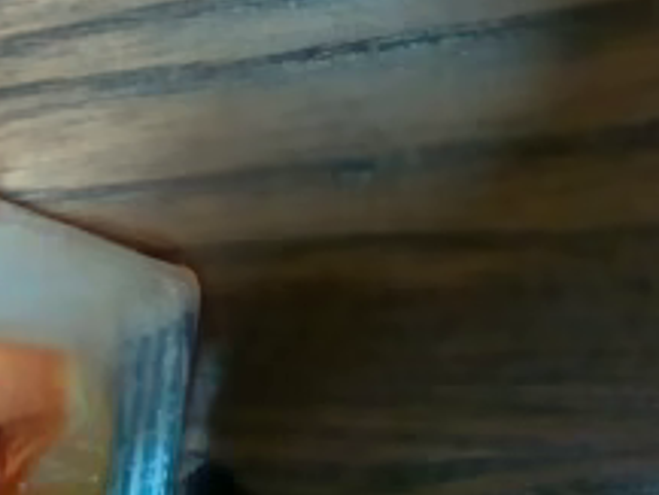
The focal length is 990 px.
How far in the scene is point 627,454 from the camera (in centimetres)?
9.3

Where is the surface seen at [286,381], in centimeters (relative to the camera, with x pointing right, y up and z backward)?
(-0.4, -1.2, -9.6)

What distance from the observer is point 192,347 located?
0.095m

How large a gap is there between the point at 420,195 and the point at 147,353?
0.090 feet

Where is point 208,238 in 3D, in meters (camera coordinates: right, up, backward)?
(-0.011, 0.001, -0.091)

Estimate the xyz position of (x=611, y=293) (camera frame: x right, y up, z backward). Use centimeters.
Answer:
(2.2, -0.3, -8.7)

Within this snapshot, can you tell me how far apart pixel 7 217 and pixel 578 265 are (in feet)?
0.166

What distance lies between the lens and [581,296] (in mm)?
88

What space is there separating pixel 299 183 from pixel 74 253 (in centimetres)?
2.2

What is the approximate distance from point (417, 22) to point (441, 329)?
0.088 feet

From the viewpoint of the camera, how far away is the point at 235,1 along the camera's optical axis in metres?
0.082

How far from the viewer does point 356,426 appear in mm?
96

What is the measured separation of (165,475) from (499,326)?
34mm

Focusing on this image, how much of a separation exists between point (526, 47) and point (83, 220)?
0.042m

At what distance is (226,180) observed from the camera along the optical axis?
0.291 feet

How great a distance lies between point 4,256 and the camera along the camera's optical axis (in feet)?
0.291

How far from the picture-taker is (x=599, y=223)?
3.34 inches

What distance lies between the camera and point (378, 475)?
0.098 m
